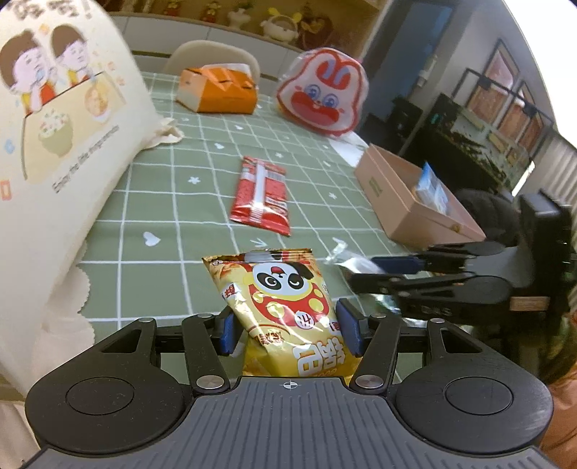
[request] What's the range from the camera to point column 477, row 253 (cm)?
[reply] The estimated depth of point column 477, row 253 from the camera is 19.5 cm.
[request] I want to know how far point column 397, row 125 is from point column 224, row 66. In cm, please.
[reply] The distance separating point column 397, row 125 and point column 224, row 66 is roughly 216.0 cm.
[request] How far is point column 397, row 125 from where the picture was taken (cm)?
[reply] The distance between the lens and point column 397, row 125 is 216.8 cm.
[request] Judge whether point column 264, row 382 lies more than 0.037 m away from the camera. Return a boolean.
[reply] True
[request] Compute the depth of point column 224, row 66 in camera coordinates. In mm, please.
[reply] The range from the camera to point column 224, row 66 is 450 mm.
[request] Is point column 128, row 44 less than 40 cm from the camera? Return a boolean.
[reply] False
